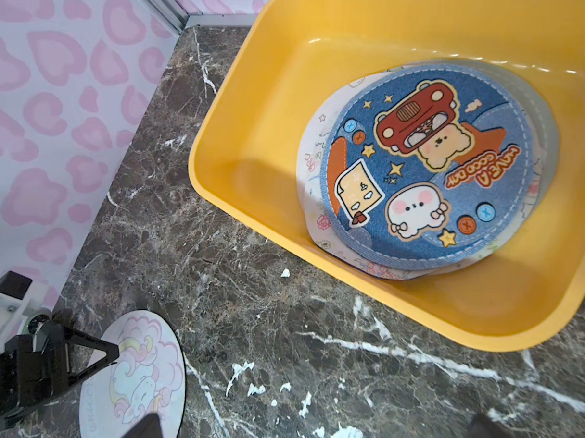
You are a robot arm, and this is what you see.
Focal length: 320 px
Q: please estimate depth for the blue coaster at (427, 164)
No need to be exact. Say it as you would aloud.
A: twenty-seven centimetres
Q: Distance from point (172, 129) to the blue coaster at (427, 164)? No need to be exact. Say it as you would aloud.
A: thirty-nine centimetres
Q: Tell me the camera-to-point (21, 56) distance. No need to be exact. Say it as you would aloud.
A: forty-eight centimetres
